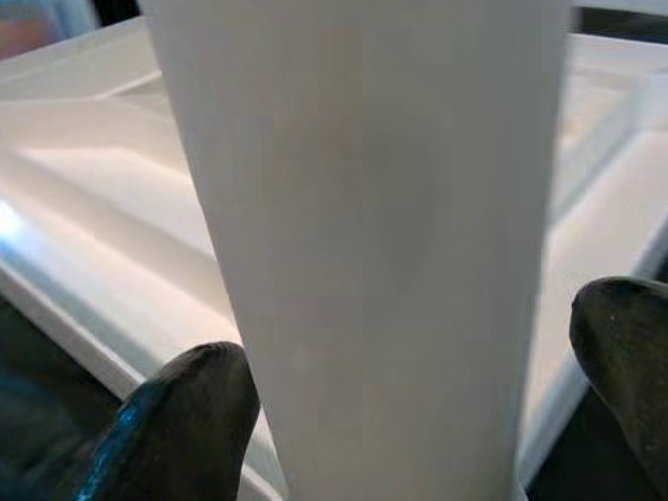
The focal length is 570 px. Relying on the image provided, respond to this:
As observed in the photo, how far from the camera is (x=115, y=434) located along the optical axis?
2.57 inches

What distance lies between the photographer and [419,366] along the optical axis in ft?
0.21

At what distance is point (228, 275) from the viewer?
0.222 ft

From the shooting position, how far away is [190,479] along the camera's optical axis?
0.246 ft

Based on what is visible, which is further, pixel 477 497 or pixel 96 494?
pixel 477 497

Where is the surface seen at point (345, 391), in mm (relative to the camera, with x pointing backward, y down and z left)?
(-71, 18, -1)

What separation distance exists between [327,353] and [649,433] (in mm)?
46

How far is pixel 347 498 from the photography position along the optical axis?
8.3 centimetres

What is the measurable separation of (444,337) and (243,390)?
0.127 feet

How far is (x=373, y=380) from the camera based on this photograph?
6.7cm

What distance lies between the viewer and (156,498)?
6.8 cm

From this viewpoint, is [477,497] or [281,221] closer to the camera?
[281,221]

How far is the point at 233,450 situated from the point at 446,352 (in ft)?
0.13

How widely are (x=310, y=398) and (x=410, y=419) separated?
14mm

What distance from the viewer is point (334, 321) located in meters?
0.07

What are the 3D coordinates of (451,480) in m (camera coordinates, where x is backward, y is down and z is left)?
(-0.078, 0.033, -0.017)

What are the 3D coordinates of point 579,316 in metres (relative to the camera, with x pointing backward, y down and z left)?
(-0.098, 0.012, -0.044)

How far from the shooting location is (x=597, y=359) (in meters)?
0.09

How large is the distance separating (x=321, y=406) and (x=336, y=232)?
2.8 centimetres

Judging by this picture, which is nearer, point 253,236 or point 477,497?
point 253,236
